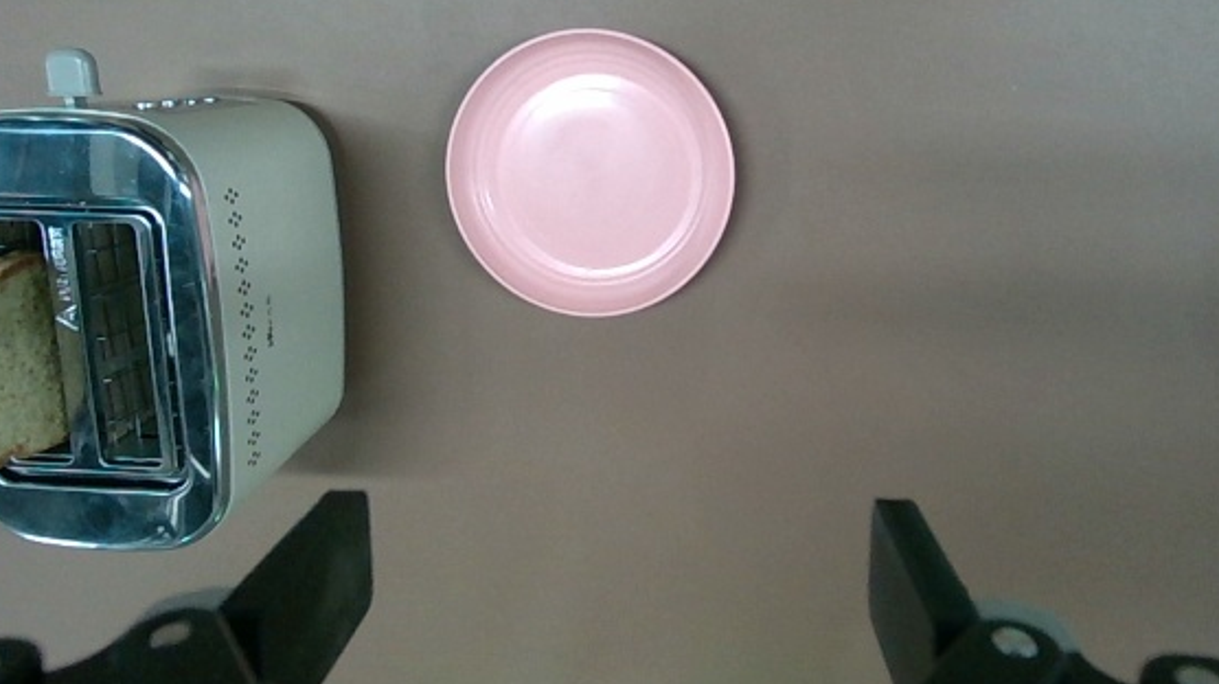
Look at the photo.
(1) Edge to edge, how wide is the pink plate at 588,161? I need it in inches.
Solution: Maybe 7.8 inches.
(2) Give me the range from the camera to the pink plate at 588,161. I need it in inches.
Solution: It's about 23.7 inches away.
